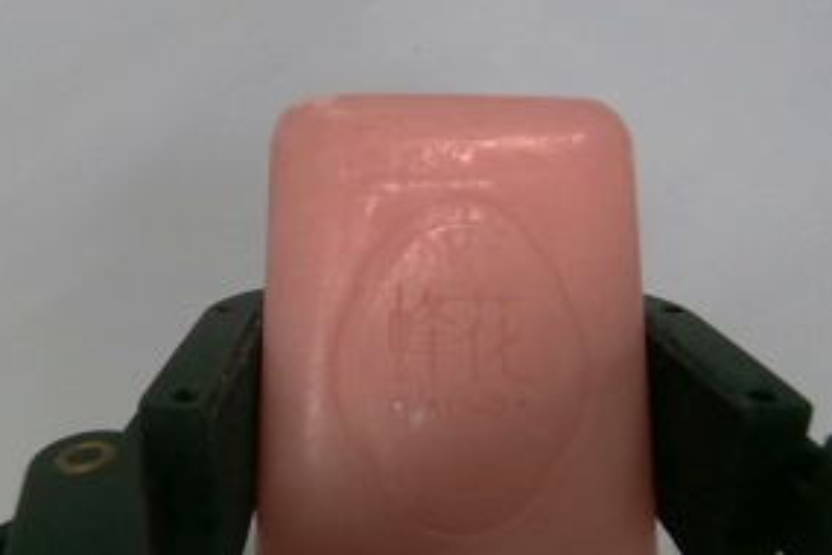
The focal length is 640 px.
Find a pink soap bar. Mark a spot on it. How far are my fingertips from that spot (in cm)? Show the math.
Where the fingertips would meet: pixel (428, 343), depth ≈ 11.4 cm
Pink soap bar: pixel (456, 527), depth ≈ 7.8 cm
Forward = object depth - fingertip depth = 7.8 - 11.4 = -3.6 cm
Right of the fingertips ≈ 0.1 cm
Down from the fingertips ≈ 2.0 cm
Total distance = √(forward² + right² + down²) = √((-3.6)² + 0.1² + 2.0²) = 4.1 cm
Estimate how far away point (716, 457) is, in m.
0.072
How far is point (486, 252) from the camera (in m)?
0.081
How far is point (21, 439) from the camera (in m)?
0.148
